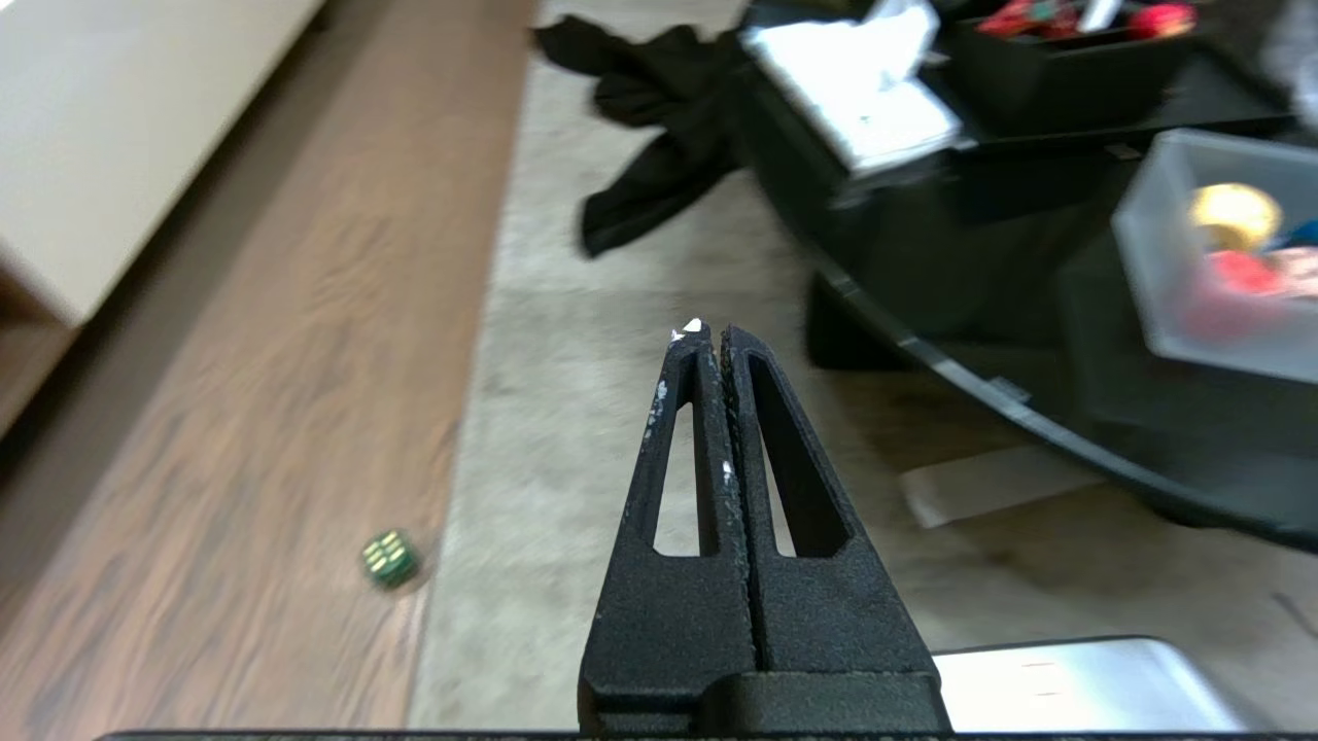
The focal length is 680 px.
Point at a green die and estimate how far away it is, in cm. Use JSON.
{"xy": [389, 559], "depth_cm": 74.9}
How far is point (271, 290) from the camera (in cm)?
102.3
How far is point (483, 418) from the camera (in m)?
0.905
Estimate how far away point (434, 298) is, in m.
1.024
